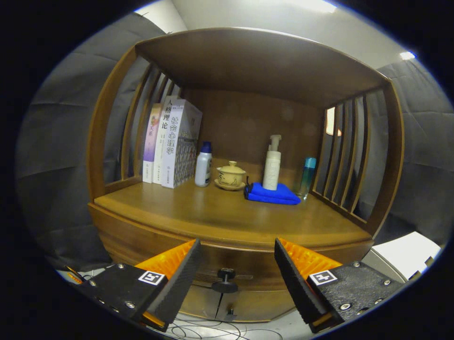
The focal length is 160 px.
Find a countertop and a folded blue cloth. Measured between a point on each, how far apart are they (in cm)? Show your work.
Countertop: pixel (224, 217), depth ≈ 25.4 cm
Folded blue cloth: pixel (272, 194), depth ≈ 36.5 cm
Offset in the image plane ≈ 11.0 cm
Depth offset = 36.5 - 25.4 = 11.1 cm
Total distance = √(offset in the image plane² + depth offset²) = √(11.0² + 11.1²) = 15.6 cm
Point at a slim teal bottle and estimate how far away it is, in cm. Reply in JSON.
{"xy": [307, 175], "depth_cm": 42.7}
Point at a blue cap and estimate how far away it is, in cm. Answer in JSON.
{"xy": [206, 147], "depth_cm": 39.4}
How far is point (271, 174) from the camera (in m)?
0.429
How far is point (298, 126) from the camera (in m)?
0.488
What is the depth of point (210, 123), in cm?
48.6
